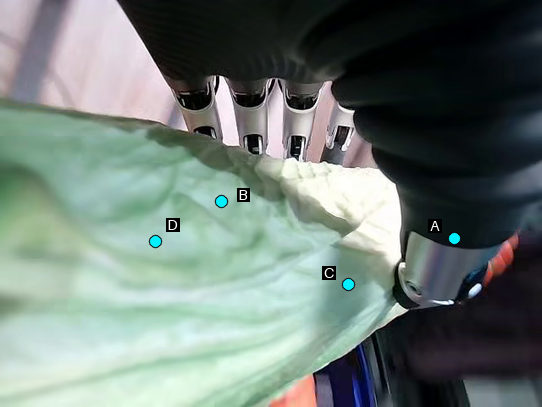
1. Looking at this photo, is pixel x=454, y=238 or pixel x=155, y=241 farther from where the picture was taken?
Pixel x=155, y=241.
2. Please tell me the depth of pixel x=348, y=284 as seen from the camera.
10.5 centimeters.
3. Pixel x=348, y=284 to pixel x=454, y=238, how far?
4.6 centimeters.
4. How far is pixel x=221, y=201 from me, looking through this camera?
11.2 centimeters.
